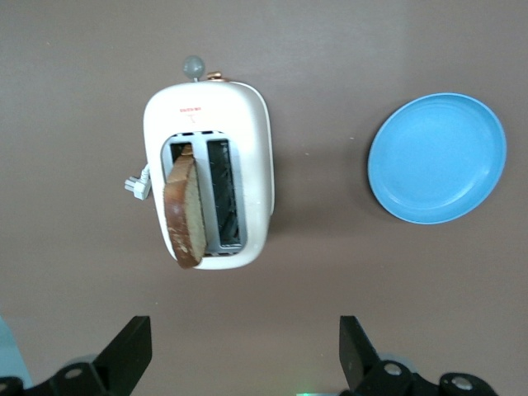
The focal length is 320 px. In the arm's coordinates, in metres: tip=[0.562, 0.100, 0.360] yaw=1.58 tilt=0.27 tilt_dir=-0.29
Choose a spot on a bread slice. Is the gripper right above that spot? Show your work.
Bread slice: pixel (184, 214)
Where the gripper would land: (278, 162)
Error right in the image ≈ -0.078 m
Error up in the image ≈ 0.003 m
Image right, in the arm's axes = (cos(yaw), sin(yaw)) = (cos(1.58), sin(1.58)) = (-0.009, 1.000)
Image up, in the arm's axes = (-sin(yaw), cos(yaw)) = (-1.000, -0.009)
Move = error right * image right + error up * image up = -0.078 * (-0.009, 1.000) + 0.003 * (-1.000, -0.009) = (-0.002, -0.078) m
Target = tip + move = (0.562, 0.100) + (-0.002, -0.078) = (0.560, 0.022) m
Distance to move = sqrt((-0.002)^2 + (-0.078)^2) = 0.078 m
Lined up (within 0.02 m)? 0.078 >= 0.02, so no
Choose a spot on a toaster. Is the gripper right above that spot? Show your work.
Toaster: pixel (211, 177)
Where the gripper would land: (278, 162)
Error right in the image ≈ -0.070 m
Error up in the image ≈ 0.017 m (as if seen from straight overhead; perspective puts the point's pixel below the landing spot)
Image right, in the arm's axes = (cos(yaw), sin(yaw)) = (cos(1.58), sin(1.58)) = (-0.009, 1.000)
Image up, in the arm's axes = (-sin(yaw), cos(yaw)) = (-1.000, -0.009)
Move = error right * image right + error up * image up = -0.070 * (-0.009, 1.000) + 0.017 * (-1.000, -0.009) = (-0.016, -0.070) m
Target = tip + move = (0.562, 0.100) + (-0.016, -0.070) = (0.546, 0.030) m
Distance to move = sqrt((-0.016)^2 + (-0.070)^2) = 0.072 m
Lined up (within 0.02 m)? 0.072 >= 0.02, so no
